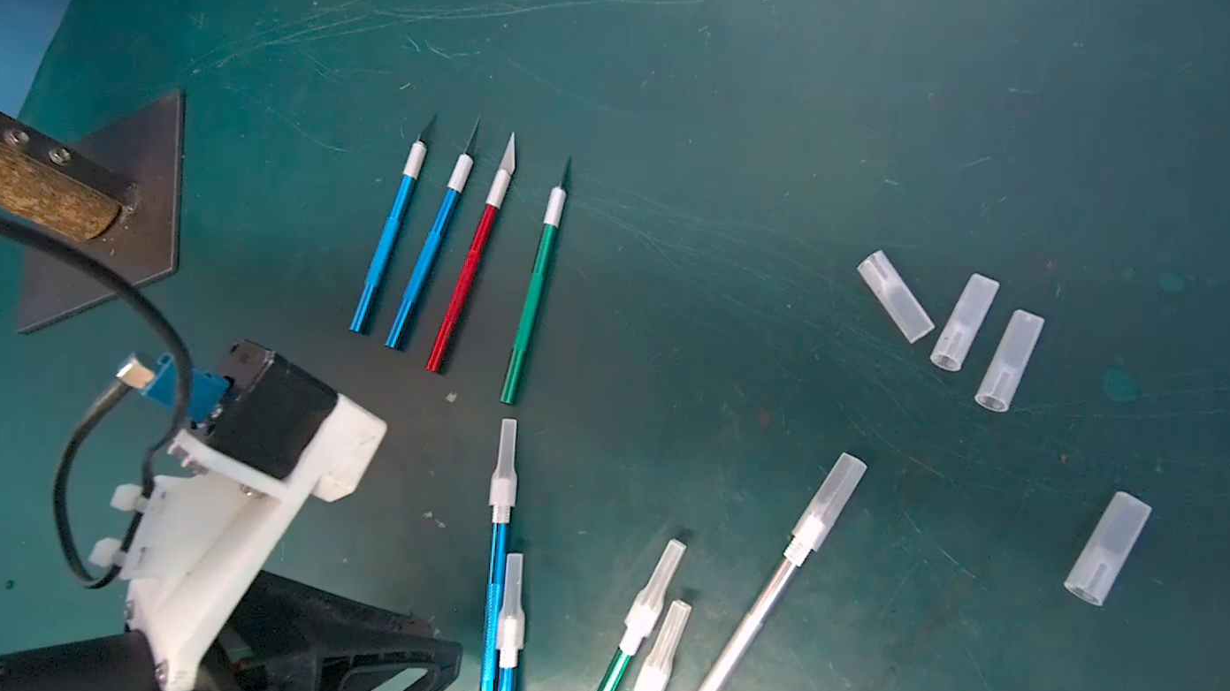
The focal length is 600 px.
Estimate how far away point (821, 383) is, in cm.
27.3
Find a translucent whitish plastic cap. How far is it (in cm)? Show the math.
Location: (1103, 555)
Edge pixels: (1080, 598), (1135, 498)
Apparent span = √((1135 - 1080)² + (598 - 498)²) = 114 px
True span ≈ 4.2 cm
Depth = focal length · true span / apparent span = 600 · 4.2 / 114 = 22.1 cm
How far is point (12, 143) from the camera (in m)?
0.359
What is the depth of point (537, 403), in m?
0.308
